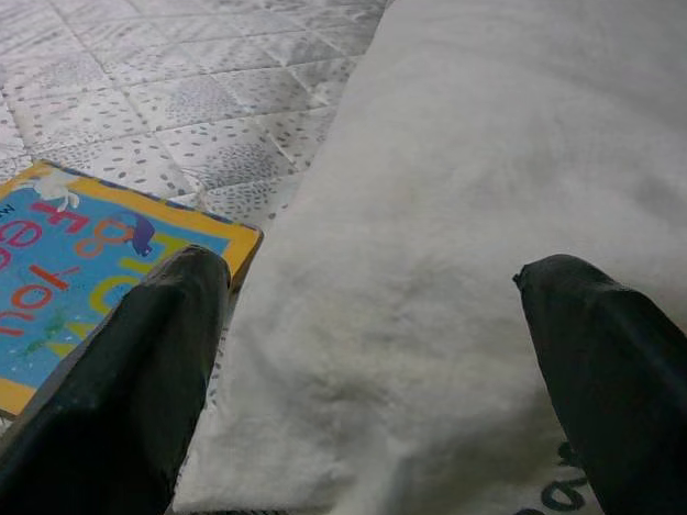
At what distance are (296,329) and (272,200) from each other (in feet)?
0.677

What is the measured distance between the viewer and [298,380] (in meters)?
0.184

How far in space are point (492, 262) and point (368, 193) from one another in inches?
2.41

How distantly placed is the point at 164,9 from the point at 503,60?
620mm

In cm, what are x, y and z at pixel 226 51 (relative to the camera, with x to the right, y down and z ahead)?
(-15.0, -26.6, 57.0)

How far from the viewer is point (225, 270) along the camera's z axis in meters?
0.104

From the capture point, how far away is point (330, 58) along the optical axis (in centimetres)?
58.8

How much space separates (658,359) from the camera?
0.205ft

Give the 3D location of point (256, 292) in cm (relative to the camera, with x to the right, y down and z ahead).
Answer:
(-3.9, 1.6, 20.1)

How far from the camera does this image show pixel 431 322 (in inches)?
6.24

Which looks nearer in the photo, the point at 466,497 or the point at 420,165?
the point at 466,497

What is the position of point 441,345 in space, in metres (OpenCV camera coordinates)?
(0.034, 0.031, 0.156)

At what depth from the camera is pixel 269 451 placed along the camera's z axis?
19.3 centimetres

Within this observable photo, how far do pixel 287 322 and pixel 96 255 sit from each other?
181mm

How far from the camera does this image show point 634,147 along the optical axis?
0.166 metres

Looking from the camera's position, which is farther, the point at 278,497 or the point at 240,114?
the point at 240,114

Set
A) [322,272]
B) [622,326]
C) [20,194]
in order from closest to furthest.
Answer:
1. [622,326]
2. [322,272]
3. [20,194]

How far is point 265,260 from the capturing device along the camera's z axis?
20.4cm

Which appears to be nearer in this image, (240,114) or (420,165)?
(420,165)

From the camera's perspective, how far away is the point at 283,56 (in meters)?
0.576

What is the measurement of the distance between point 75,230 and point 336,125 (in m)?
0.198

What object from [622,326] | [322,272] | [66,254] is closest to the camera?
[622,326]

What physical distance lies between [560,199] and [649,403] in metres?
0.109
